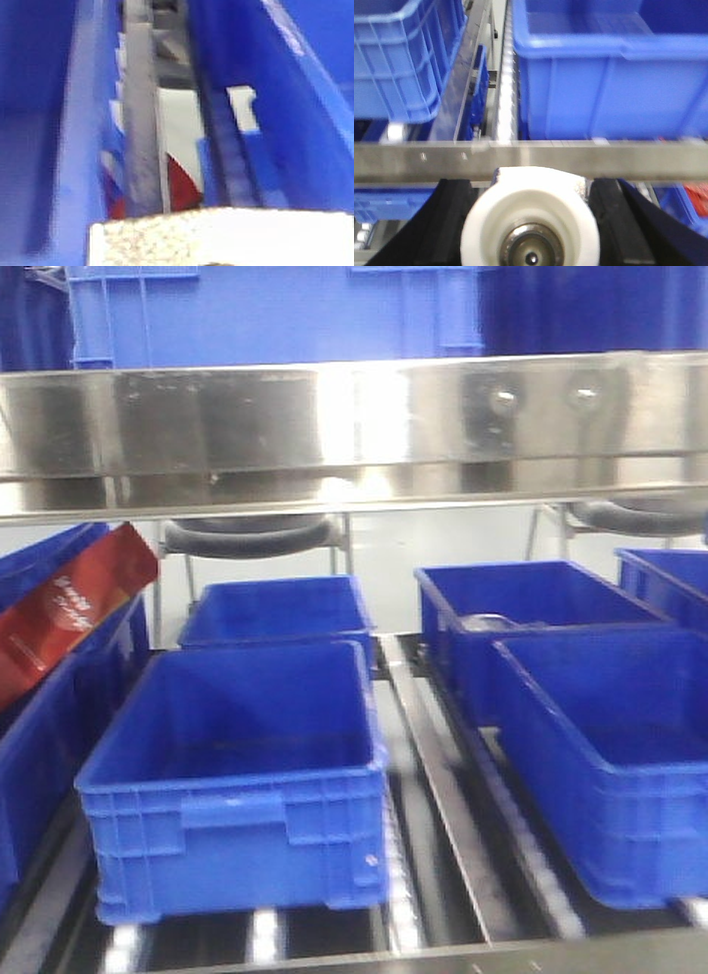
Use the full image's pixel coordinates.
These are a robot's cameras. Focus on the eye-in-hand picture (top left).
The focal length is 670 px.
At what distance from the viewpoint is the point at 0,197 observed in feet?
2.08

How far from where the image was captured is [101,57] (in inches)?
19.50

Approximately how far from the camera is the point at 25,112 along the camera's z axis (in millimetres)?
709

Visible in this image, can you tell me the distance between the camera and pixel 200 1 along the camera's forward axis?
681 mm

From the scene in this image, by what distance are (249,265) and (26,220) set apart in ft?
1.70

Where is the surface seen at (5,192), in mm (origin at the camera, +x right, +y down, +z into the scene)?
(-160, 56, 641)

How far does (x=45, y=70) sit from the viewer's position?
0.71 m

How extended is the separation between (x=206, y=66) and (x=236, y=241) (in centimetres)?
65.1

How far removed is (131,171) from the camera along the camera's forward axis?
0.62 meters

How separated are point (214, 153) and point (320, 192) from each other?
0.24 m

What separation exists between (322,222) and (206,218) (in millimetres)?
21

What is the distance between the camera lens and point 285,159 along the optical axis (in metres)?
0.56

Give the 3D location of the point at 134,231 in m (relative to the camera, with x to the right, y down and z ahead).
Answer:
(-0.007, 0.016, 0.107)

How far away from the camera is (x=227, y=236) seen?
0.11 m

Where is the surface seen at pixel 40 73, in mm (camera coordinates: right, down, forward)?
(-142, -62, 714)

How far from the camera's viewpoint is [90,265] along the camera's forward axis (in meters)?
0.12
